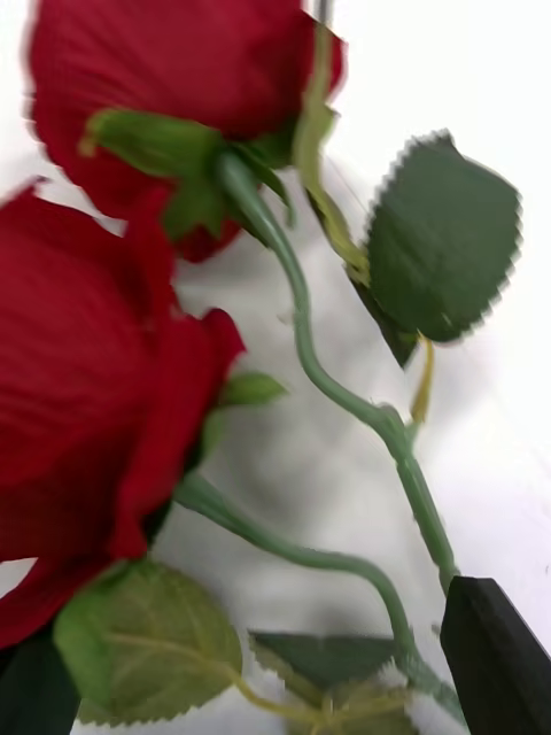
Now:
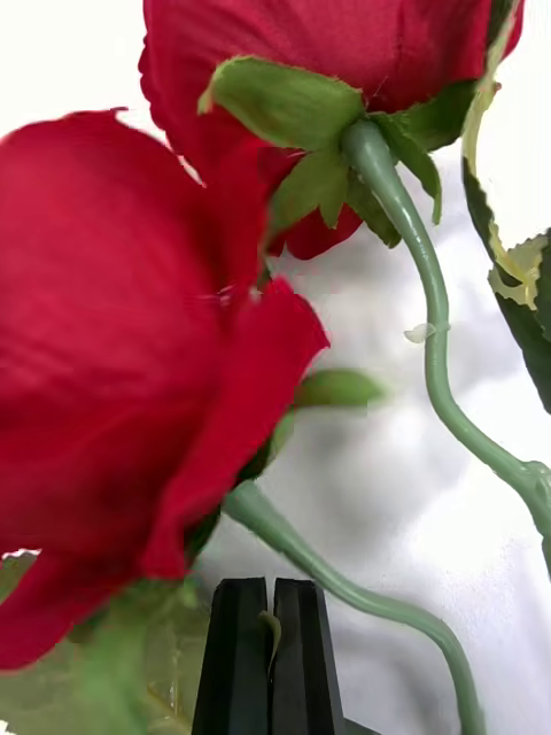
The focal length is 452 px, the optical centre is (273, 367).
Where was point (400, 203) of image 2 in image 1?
[261, 214]
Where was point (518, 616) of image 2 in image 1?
[397, 535]
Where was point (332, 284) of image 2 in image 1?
[220, 285]
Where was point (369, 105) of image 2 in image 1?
[225, 138]
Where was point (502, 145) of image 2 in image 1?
[351, 160]
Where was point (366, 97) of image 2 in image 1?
[221, 131]
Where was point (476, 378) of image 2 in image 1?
[348, 351]
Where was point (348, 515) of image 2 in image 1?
[253, 475]
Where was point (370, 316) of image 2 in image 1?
[255, 309]
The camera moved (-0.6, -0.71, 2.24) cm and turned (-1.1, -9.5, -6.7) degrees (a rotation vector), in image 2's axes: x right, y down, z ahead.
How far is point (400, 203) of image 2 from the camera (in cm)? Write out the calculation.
In image 1: (261, 214)
Lens distortion: small
Corrected for the turn = (261, 214) rotated by (1.1, 9.5, 6.7) degrees = (355, 206)
Disparity in x = 355 - 400 = -45 px
Pixels from centre = 355 - 273 = 82 px
Depth = (focal length × move right - pixels from centre × move ahead) / disparity = (452 × (-0.6) - 82 × 2.24) / (-45) = (-271.2 - 183.68) / (-45) = -454.88 / (-45) = 10.1 cm
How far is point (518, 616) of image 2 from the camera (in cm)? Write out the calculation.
In image 1: (397, 535)
Lens distortion: small
Corrected for the turn = (397, 535) rotated by (1.1, 9.5, 6.7) degrees = (459, 553)
Disparity in y = 553 - 616 = -63 px
Pixels from centre = 553 - 367 = 186 px
Depth = (focal length × move down - pixels from centre × move ahead) / disparity = (452 × (-0.71) - 186 × 2.24) / (-63) = (-320.92 - 416.64) / (-63) = -737.56 / (-63) = 11.7 cm
